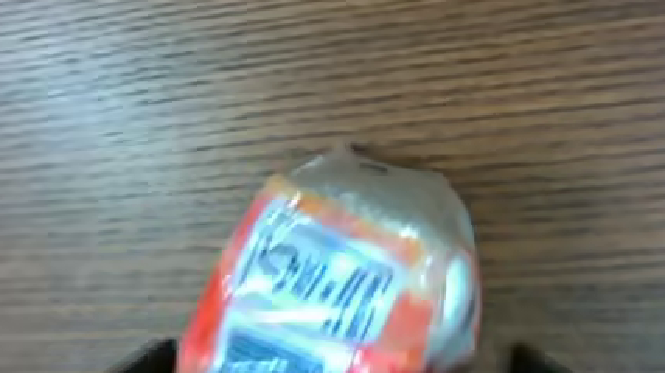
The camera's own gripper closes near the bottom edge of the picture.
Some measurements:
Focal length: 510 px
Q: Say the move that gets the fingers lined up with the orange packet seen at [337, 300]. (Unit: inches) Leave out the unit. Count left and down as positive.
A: (+0.0, -1.3)
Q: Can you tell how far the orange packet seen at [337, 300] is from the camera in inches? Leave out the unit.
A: 2.3
